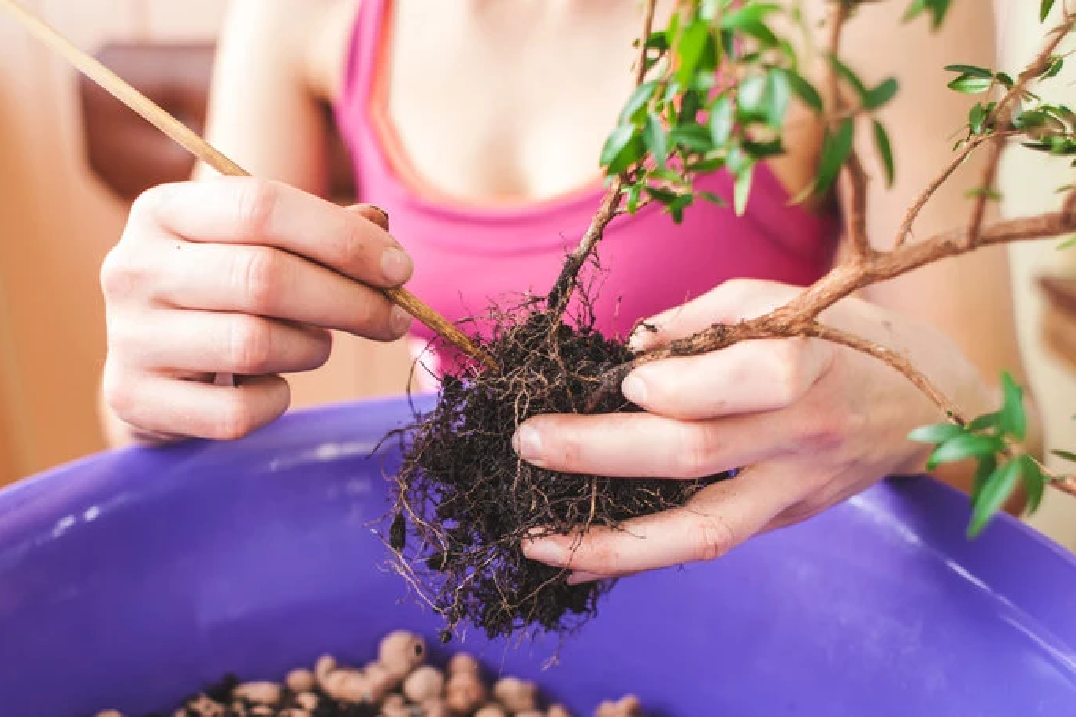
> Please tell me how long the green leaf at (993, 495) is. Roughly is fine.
About 24 mm
